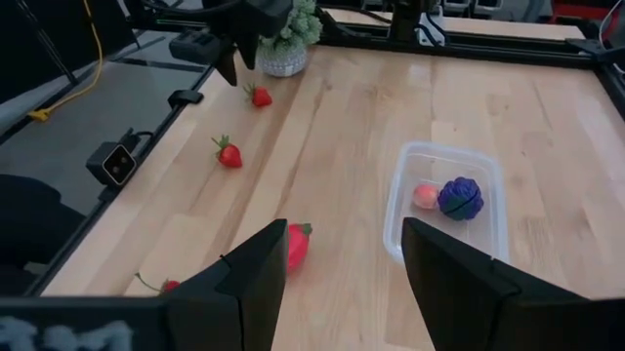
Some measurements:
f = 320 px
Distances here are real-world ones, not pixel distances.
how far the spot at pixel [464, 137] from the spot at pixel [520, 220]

0.15 m.

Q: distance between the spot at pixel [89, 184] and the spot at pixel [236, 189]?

1.52 m.

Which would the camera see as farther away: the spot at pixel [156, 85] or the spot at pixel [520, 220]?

The spot at pixel [156, 85].

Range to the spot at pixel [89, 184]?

1.56 m.

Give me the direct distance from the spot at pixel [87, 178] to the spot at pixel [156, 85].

0.82 m.

